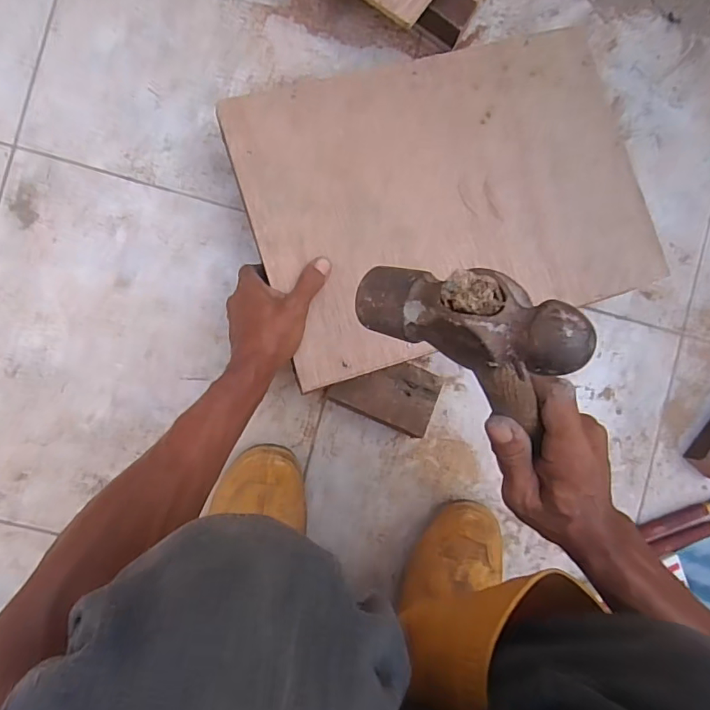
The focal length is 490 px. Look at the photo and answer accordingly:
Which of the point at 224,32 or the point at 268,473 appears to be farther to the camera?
the point at 224,32

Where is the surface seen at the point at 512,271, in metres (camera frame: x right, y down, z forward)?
(0.159, -0.084, 0.490)

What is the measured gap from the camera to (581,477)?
0.29 metres

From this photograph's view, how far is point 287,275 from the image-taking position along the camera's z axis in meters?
0.46

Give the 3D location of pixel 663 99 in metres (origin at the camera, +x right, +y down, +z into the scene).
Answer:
(0.375, -0.312, 0.591)

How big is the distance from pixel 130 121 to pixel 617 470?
2.292ft

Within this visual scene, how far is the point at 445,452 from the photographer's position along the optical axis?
0.57 m

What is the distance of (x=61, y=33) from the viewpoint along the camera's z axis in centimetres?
53.7

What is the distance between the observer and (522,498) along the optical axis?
30.2 centimetres

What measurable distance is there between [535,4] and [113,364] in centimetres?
64.7

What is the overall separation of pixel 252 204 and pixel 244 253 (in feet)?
0.31

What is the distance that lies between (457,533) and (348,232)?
0.34 metres

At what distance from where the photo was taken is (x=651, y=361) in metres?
0.59

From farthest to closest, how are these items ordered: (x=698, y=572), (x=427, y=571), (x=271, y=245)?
(x=698, y=572) → (x=427, y=571) → (x=271, y=245)

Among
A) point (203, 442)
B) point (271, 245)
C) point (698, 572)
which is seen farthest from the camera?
point (698, 572)

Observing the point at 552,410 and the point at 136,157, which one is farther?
the point at 136,157

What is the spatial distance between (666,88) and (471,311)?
580 millimetres

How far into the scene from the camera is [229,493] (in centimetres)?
50.3

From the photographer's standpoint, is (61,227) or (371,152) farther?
(61,227)

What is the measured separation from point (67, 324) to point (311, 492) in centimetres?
33.1

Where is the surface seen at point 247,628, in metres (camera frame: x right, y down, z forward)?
(-0.033, 0.084, 0.149)

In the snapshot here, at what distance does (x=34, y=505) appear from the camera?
1.746ft

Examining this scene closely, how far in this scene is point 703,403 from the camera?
593 millimetres
